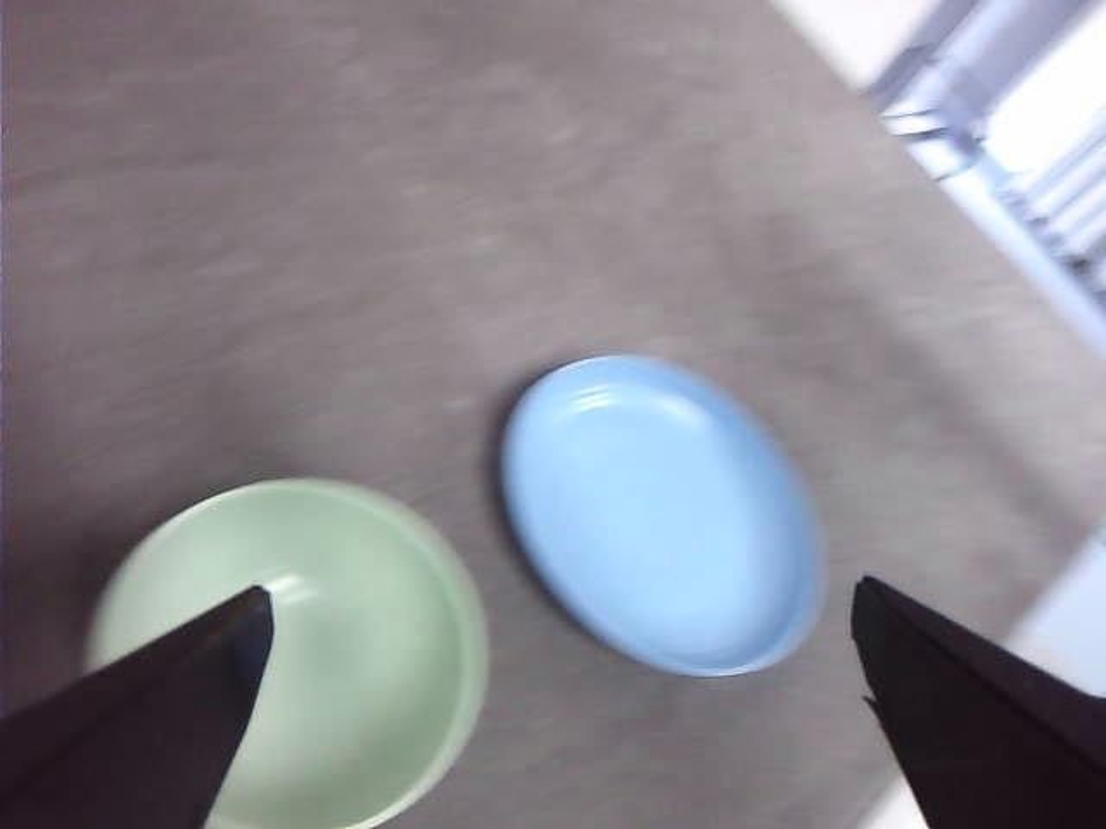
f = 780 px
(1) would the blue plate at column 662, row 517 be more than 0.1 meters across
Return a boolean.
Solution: true
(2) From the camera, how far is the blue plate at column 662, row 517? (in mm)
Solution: 471
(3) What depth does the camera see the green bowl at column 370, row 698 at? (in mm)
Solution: 342
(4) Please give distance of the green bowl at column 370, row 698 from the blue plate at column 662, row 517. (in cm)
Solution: 20.2
